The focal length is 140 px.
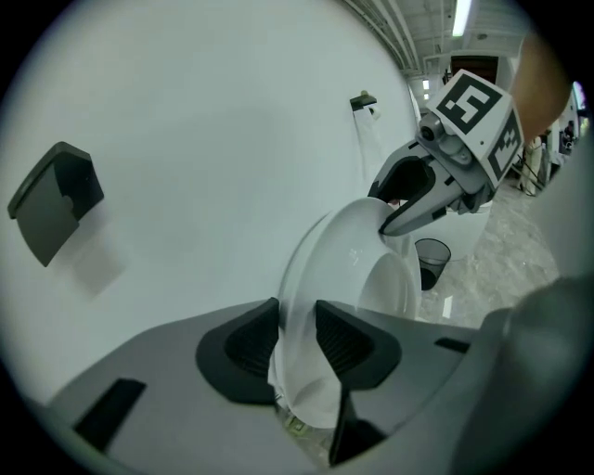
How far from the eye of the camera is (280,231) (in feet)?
1.362

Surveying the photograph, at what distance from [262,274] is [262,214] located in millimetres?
175

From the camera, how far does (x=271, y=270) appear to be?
42.0cm

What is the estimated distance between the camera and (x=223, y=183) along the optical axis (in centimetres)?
28.1

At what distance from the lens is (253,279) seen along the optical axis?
38.5 centimetres

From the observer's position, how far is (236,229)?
32.5 centimetres

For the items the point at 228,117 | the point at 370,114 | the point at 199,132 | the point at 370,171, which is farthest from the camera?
the point at 370,171

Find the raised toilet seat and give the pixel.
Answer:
[335,246]

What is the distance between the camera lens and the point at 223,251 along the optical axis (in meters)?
0.314

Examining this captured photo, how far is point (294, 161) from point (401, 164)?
12.45 inches

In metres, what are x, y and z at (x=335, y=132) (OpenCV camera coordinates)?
(0.162, -0.424, 0.482)

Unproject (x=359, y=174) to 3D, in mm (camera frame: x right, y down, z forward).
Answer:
(335, -321, 663)

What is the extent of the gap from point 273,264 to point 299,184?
26.5 cm

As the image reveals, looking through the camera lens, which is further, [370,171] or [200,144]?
[370,171]

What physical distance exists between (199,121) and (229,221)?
0.780ft

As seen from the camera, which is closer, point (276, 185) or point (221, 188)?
point (221, 188)

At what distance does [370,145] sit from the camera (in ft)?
2.045

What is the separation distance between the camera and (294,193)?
41.8 cm
